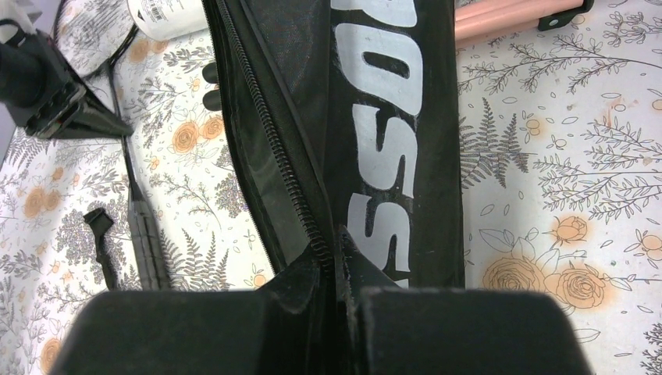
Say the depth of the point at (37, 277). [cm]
44.0 centimetres

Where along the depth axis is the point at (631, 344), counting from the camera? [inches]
8.3 inches

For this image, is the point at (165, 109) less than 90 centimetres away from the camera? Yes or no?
yes

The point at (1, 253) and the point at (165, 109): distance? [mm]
334 millimetres

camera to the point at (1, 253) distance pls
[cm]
48.2 centimetres

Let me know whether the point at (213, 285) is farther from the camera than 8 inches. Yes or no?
yes

